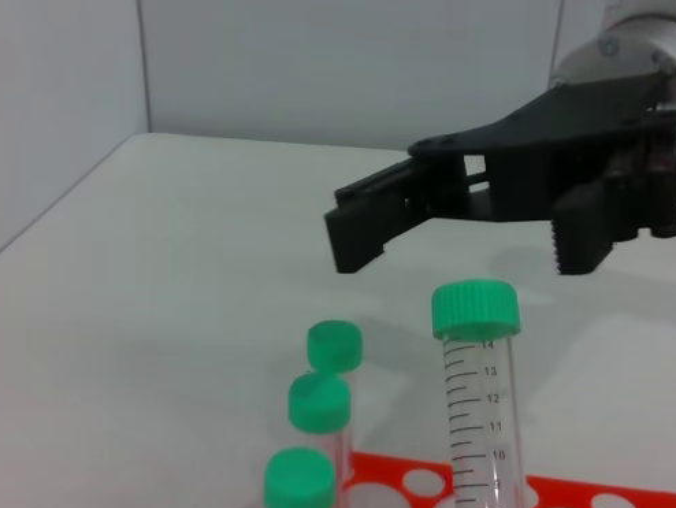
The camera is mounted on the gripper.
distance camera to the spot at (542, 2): 73.5 centimetres.
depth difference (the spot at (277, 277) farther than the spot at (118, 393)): 12.2 centimetres.
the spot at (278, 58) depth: 78.6 centimetres.
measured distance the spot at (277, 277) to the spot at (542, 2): 35.5 centimetres.
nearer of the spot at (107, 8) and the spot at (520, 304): The spot at (520, 304).
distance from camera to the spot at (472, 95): 78.2 centimetres.
